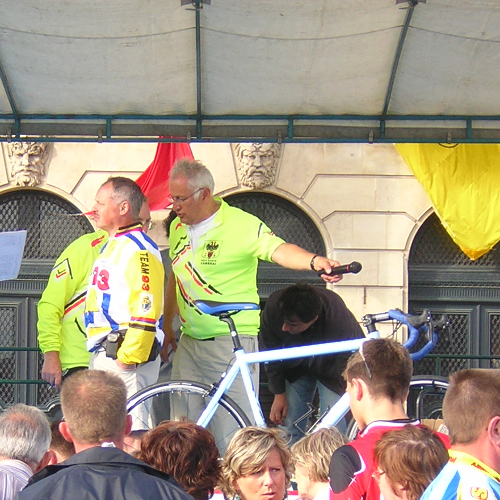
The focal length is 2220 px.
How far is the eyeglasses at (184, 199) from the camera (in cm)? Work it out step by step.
Opposite edges: (168, 198), (203, 190)
True span across the view: about 15.7 cm
Span in the image = sqrt((203 - 168)^2 + (198 - 190)^2) = 36 px
Distance = focal length * true span / span in the image = 2220 * 15.7 / 36 = 968.2 cm
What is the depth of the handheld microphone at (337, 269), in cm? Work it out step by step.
Opposite edges: (318, 272), (362, 266)
True span across the view: about 19.5 cm
Span in the image = sqrt((362 - 318)^2 + (272 - 266)^2) = 44 px
Distance = focal length * true span / span in the image = 2220 * 19.5 / 44 = 983.9 cm
